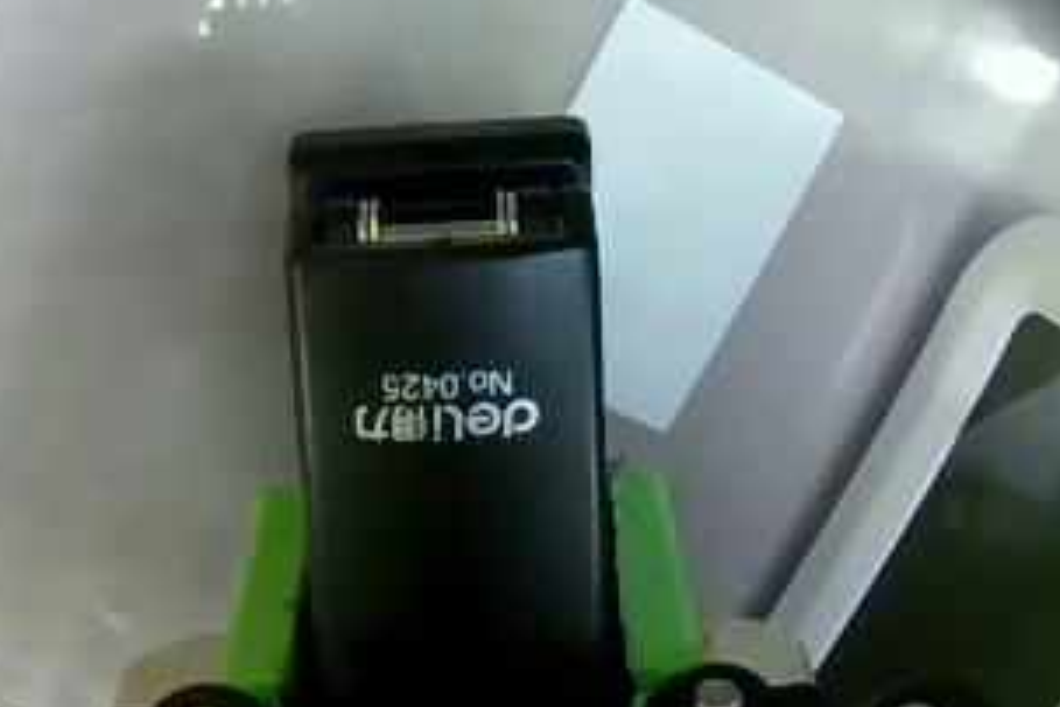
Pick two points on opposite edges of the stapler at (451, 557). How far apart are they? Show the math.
Physical span ≈ 2.7 cm
Edge pixels: (305, 568), (612, 546)
Span in the image = √((612 − 305)² + (568 − 546)²) = 308 px
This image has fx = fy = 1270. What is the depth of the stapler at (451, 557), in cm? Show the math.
Depth = focal length × physical span / span in the image = 1270 × 2.7 / 308 = 11.1 cm
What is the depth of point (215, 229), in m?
0.159
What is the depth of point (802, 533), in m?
0.179
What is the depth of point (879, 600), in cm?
15.7
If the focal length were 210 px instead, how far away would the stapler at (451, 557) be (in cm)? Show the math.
Depth = focal length × physical span / span in the image = 210 × 2.7 / 308 = 1.8 cm
